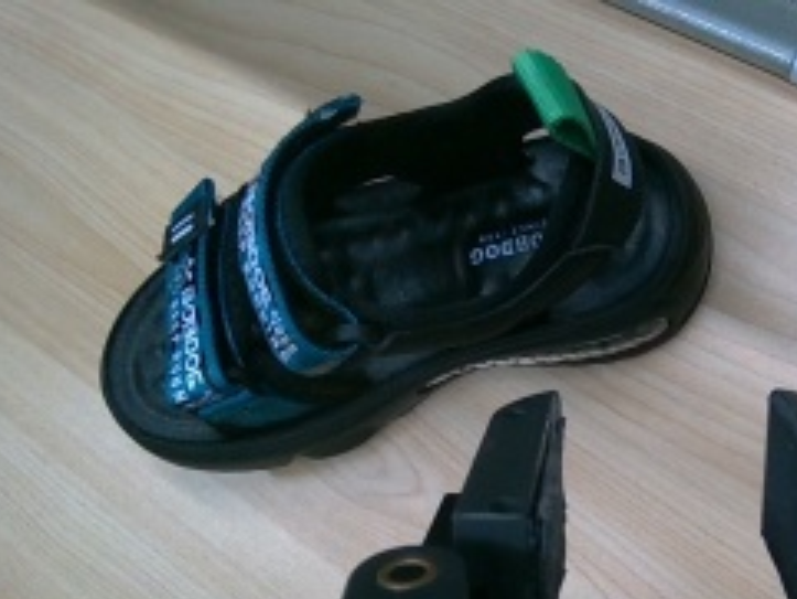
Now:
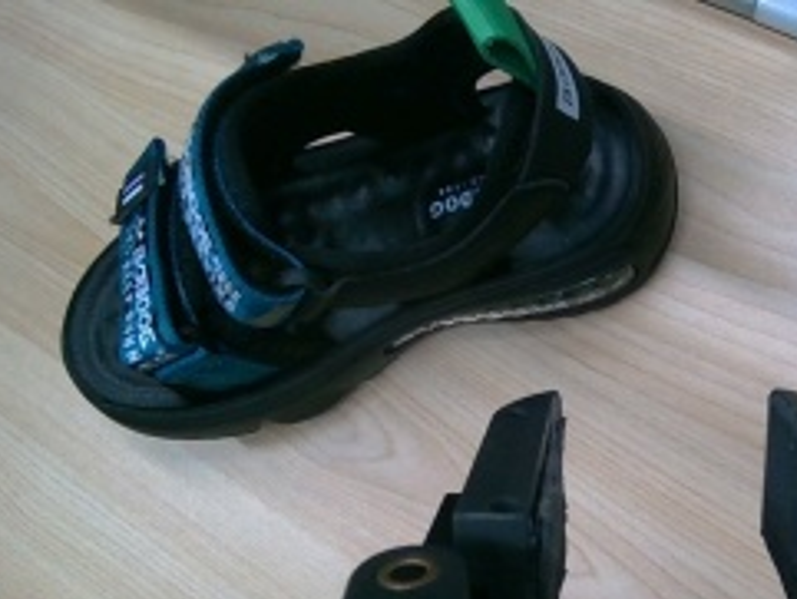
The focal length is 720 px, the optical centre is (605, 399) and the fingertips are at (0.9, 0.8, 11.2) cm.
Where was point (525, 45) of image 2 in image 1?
[588, 123]
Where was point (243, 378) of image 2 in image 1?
[280, 416]
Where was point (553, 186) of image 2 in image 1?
[603, 251]
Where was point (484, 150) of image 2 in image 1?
[526, 200]
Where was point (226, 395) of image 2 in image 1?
[262, 431]
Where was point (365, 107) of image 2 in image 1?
[414, 157]
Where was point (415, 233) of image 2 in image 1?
[455, 278]
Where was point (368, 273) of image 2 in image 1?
[419, 327]
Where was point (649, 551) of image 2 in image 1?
[674, 597]
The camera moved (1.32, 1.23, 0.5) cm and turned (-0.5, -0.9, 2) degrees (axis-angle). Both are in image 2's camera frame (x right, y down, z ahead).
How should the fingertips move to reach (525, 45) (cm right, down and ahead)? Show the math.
Match in image 1: (588, 123)
Lens distortion: small
With the camera's turn undone = (588, 123) rotated by (0.5, 0.9, -2) degrees = (590, 116)
Parallax in y = 116 - 45 = 71 px
Pixels from centre = 116 - 399 = -283 px
Depth = (focal length * move down - pixels from centre * move ahead) / parallax = (720 * 1.23 - (-283) * 0.5) / 71 = (885.6 - (-141.5)) / 71 = 1027.1 / 71 = 14.5 cm
Right of the camera = (x - centre x) * depth / focal length = (525 - 605) * 14.5 / 720 = -1.6 cm
Down from the camera = (y - centre y) * depth / focal length = (45 - 399) * 14.5 / 720 = -7.1 cm
Offset = (right, down, depth) - fingertips = (-1.6, -7.1, 14.5) - (0.9, 0.8, 11.2) = (-2.5, -7.9, 3.3) cm
Would closing now pinch that exact spot? no
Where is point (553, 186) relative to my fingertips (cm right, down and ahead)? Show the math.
Match in image 1: (603, 251)
Lens distortion: small
With the camera's turn undone = (603, 251) rotated by (0.5, 0.9, -2) degrees = (609, 244)
Parallax in y = 244 - 186 = 58 px
Pixels from centre = 244 - 399 = -155 px
Depth = (focal length * move down - pixels from centre * move ahead) / parallax = (720 * 1.23 - (-155) * 0.5) / 58 = (885.6 - (-77.5)) / 58 = 963.1 / 58 = 16.6 cm
Right of the camera = (x - centre x) * depth / focal length = (553 - 605) * 16.6 / 720 = -1.2 cm
Down from the camera = (y - centre y) * depth / focal length = (186 - 399) * 16.6 / 720 = -4.9 cm
Offset = (right, down, depth) - fingertips = (-1.2, -4.9, 16.6) - (0.9, 0.8, 11.2) = (-2.1, -5.7, 5.4) cm
Would closing now pinch that exact spot? no
